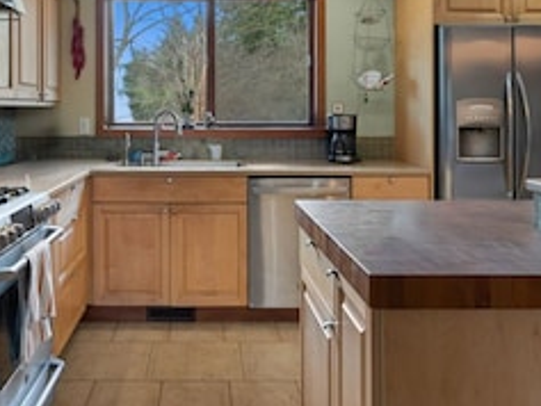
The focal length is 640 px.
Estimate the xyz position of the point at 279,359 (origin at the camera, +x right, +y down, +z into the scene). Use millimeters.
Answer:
(16, 772, 3502)

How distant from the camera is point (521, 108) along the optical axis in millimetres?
3944

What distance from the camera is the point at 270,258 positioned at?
3968 mm

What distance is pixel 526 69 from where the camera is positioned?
3930 millimetres

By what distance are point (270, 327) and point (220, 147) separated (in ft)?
4.04

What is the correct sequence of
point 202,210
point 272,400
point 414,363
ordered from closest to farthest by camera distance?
point 414,363 < point 272,400 < point 202,210

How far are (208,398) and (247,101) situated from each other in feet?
7.20

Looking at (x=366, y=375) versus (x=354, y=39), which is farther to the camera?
(x=354, y=39)

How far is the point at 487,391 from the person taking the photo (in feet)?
5.20

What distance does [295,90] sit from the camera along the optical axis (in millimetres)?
4584

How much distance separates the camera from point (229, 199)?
3.86 metres

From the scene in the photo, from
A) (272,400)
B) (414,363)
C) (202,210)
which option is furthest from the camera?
(202,210)

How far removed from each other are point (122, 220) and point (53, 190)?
993mm

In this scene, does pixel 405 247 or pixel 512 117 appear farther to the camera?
pixel 512 117

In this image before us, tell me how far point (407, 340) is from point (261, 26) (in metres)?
3.36

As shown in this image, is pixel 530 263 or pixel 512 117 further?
pixel 512 117

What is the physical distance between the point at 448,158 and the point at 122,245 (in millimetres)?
2015

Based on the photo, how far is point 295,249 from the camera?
397cm

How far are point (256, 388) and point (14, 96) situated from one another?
189cm

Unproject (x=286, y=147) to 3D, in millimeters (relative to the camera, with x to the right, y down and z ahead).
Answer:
(90, -418, 4565)

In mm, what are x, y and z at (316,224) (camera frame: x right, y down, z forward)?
(126, 53, 2038)

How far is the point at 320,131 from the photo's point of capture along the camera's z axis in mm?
4587

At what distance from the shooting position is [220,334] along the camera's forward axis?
3.83 m
